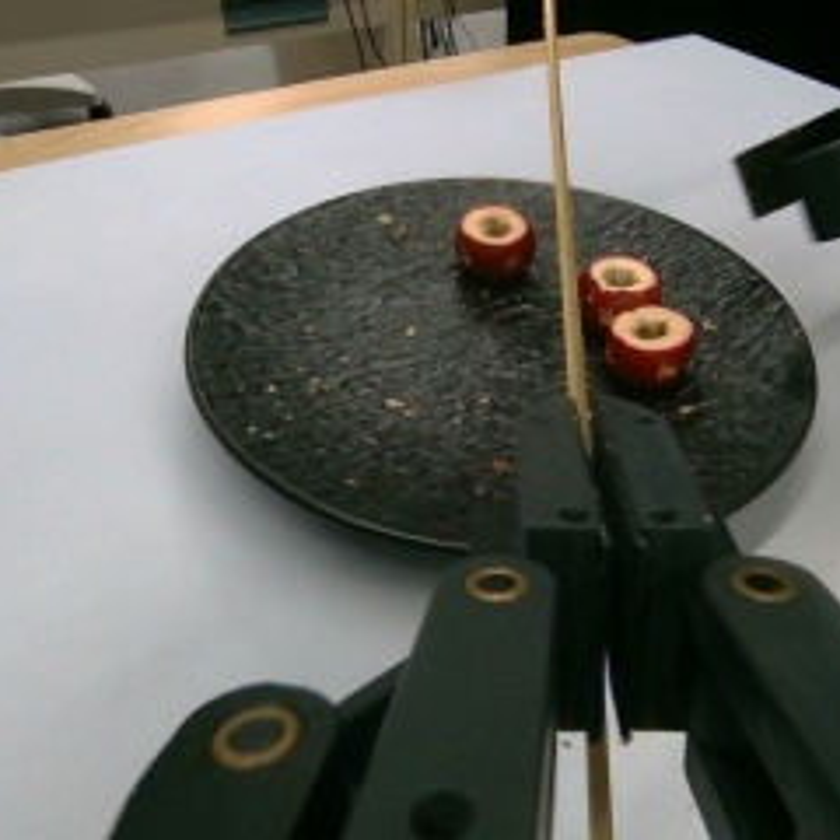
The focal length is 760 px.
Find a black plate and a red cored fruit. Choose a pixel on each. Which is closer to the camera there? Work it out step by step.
Black plate: at (369, 358), depth: about 25.5 cm
Red cored fruit: at (495, 236), depth: about 29.9 cm
Comparison: 25.5 < 29.9
Answer: black plate
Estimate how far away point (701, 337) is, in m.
0.277
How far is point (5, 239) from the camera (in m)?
0.316
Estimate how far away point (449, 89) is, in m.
0.486
